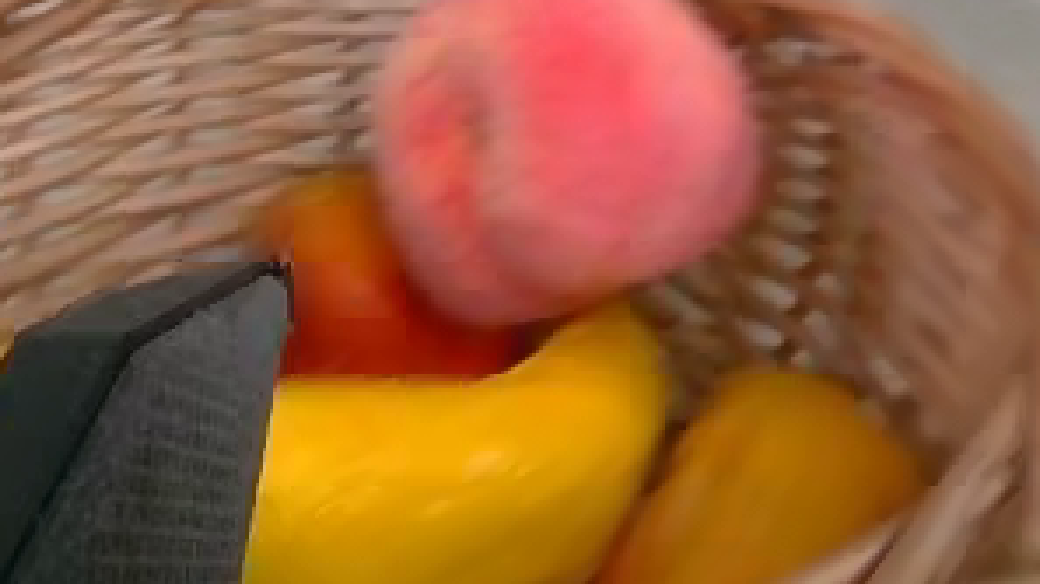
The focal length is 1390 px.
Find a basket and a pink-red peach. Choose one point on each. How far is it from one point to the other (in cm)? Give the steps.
Basket: at (75, 117), depth ≈ 25.3 cm
Pink-red peach: at (565, 117), depth ≈ 21.9 cm
Offset across the image ≈ 9.2 cm
Depth offset = 25.3 - 21.9 = 3.4 cm
Total distance = √(offset across the image² + depth offset²) = √(9.2² + 3.4²) = 9.8 cm
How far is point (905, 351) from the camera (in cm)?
23.8
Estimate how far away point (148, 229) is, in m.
0.268
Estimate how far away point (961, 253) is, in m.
0.221
